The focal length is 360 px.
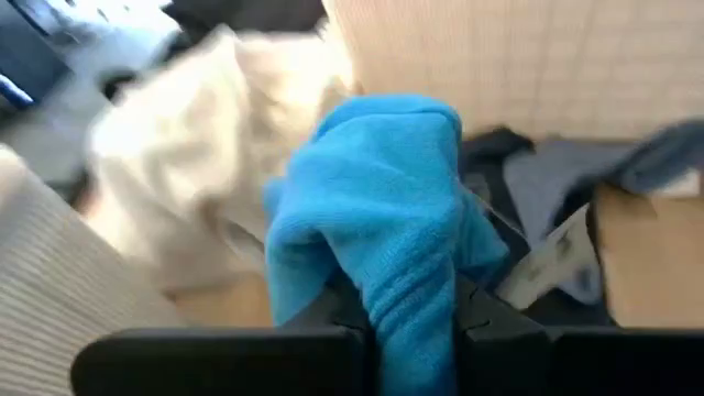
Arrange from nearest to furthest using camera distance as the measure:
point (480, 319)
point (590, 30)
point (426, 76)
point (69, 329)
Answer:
point (480, 319) → point (69, 329) → point (590, 30) → point (426, 76)

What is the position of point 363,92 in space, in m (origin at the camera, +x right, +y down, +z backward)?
(0.009, -0.116, -0.375)

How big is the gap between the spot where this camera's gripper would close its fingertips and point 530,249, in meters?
0.16

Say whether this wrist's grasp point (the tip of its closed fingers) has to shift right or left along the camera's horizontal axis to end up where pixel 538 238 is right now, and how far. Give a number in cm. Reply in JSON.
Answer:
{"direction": "right", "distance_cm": 10.8}

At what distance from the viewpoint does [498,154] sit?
0.994 feet

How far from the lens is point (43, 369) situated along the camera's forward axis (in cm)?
18.0

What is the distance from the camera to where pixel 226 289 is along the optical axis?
0.37 meters

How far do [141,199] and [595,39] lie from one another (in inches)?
14.72

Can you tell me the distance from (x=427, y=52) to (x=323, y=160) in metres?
0.26

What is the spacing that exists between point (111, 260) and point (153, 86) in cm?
19.7

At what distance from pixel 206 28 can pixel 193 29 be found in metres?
0.02

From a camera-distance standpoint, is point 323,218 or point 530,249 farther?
point 530,249

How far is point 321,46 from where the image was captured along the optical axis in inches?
16.30

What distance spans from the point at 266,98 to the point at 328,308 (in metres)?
0.31

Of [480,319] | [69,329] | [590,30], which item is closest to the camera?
[480,319]

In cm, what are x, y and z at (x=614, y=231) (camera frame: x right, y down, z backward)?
(21.7, 2.4, -29.5)

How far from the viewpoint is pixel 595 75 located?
11.04 inches

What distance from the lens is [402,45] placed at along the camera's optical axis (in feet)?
1.02

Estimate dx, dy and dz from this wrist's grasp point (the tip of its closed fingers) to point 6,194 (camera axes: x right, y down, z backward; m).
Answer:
(-0.173, -0.023, -0.055)

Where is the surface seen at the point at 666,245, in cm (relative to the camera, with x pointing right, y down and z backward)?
(24.5, 3.4, -27.7)

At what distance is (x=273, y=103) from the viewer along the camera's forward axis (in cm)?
34.8

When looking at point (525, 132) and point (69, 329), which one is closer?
point (69, 329)

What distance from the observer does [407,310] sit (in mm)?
64

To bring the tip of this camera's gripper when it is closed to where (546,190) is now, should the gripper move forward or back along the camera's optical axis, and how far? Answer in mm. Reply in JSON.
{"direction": "forward", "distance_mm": 137}

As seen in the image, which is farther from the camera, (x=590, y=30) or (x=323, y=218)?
(x=590, y=30)

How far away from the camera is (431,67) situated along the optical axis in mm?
322

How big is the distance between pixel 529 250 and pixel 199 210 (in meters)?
0.25
